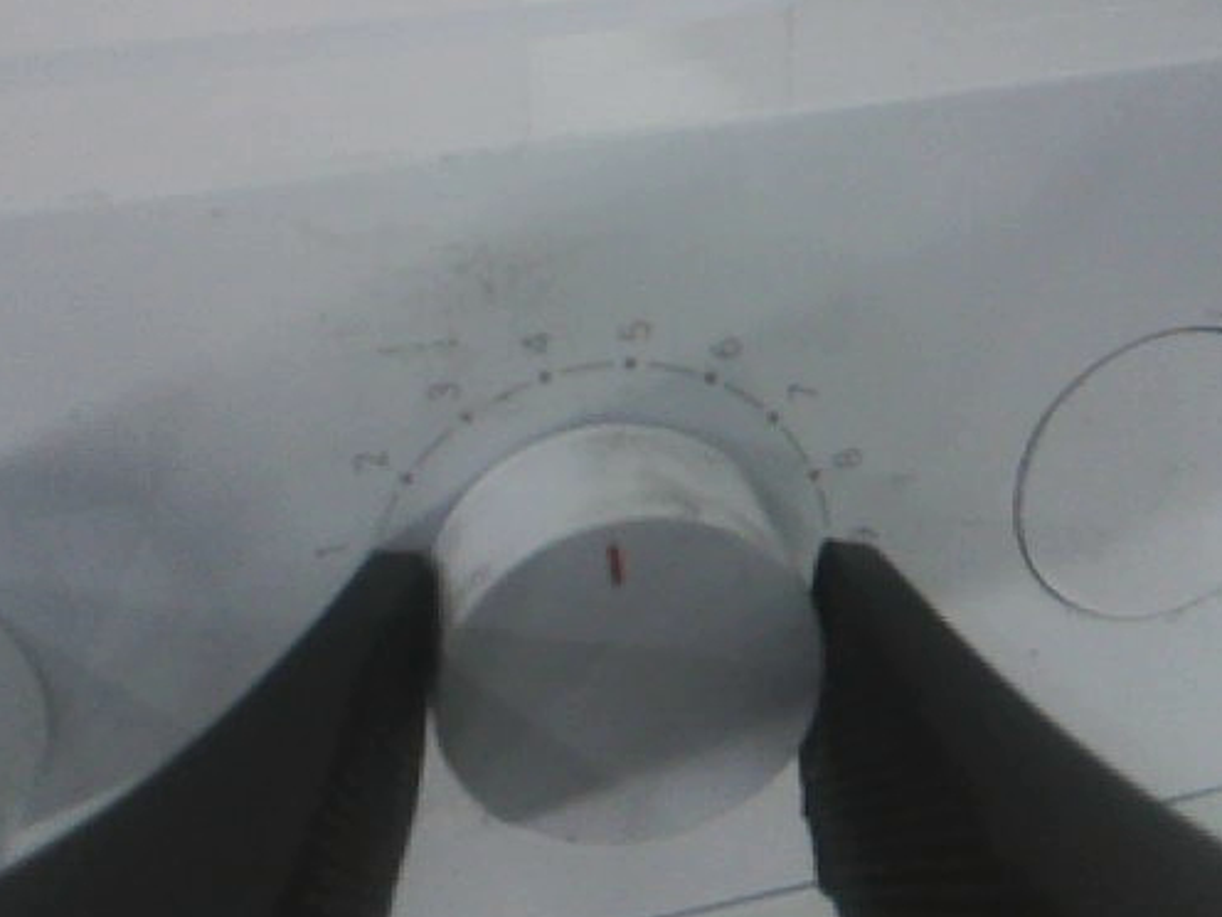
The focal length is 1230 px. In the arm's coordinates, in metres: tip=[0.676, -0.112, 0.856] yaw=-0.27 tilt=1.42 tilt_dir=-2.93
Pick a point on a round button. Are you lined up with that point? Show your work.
Round button: pixel (1161, 474)
Spot straight below the gripper: (607, 645)
Error right in the image ≈ -0.010 m (as if seen from straight overhead; perspective puts the point's pixel right of the landing spot)
Error up in the image ≈ -0.001 m
Image right, in the arm's axes = (cos(yaw), sin(yaw)) = (cos(-0.27), sin(-0.27)) = (0.964, -0.267)
Image up, in the arm's axes = (-sin(yaw), cos(yaw)) = (0.267, 0.964)
Move = error right × image right + error up × image up = -0.010 × (0.964, -0.267) + (-0.001) × (0.267, 0.964) = (-0.010, 0.002) m
Goal = tip + move = (0.676, -0.112) + (-0.010, 0.002) = (0.666, -0.110) m
Distance to move = √((-0.010)² + 0.002²) = 0.010 m
Lined up (within 0.02 m)? 0.010 < 0.02, so yes
